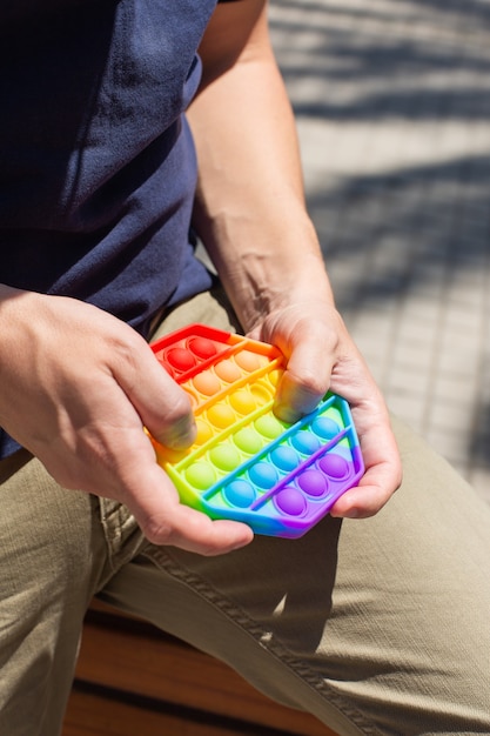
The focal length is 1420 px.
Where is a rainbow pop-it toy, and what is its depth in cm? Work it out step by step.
Position in the image: (253, 437)
Edges: (170, 334), (321, 517)
Size in the image = √((321 − 170)² + (517 − 334)²) = 237 px
True size ≈ 11.8 cm
Distance from the camera = focal length × true size ÷ size in the image = 1420 × 11.8 ÷ 237 = 70.7 cm
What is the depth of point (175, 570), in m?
0.758
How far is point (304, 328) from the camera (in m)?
0.767
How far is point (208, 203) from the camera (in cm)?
85.9
